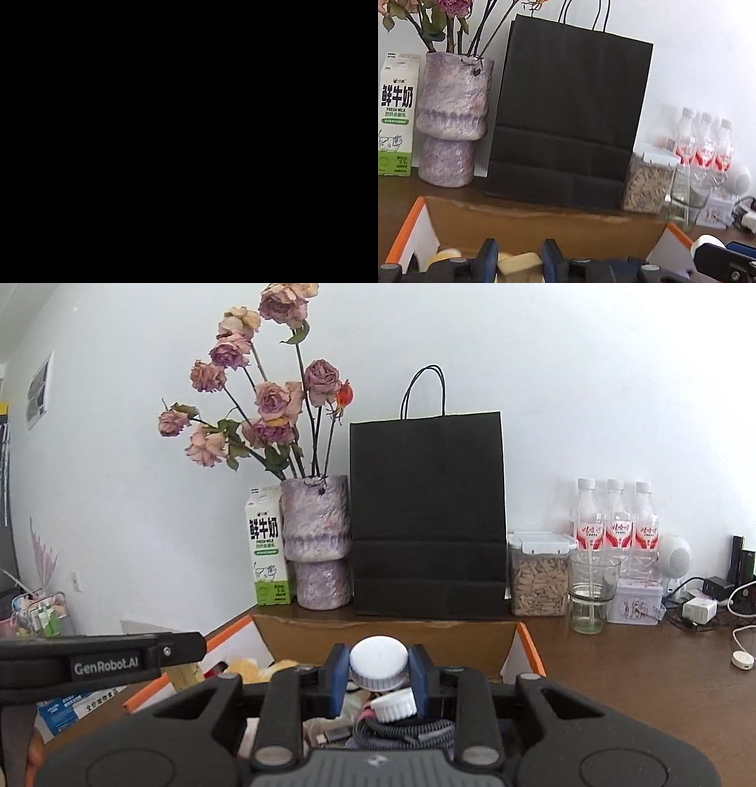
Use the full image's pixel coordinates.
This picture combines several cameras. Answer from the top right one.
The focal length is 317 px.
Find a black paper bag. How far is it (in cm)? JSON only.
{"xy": [568, 110], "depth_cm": 54.0}
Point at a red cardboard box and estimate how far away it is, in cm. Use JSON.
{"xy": [544, 228], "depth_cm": 38.1}
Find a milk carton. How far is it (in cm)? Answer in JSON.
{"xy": [396, 116], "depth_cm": 54.5}
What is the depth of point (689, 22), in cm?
58.6
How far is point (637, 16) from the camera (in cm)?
58.3
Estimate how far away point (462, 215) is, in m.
0.366
